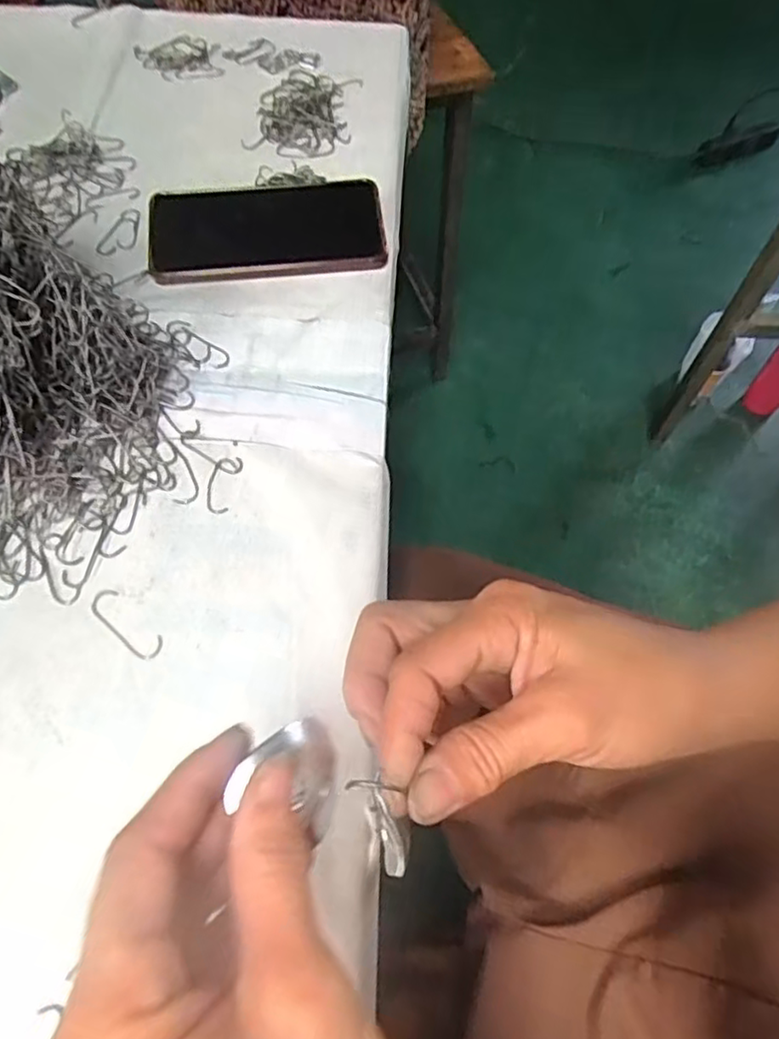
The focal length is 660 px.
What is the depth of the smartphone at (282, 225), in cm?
47.6
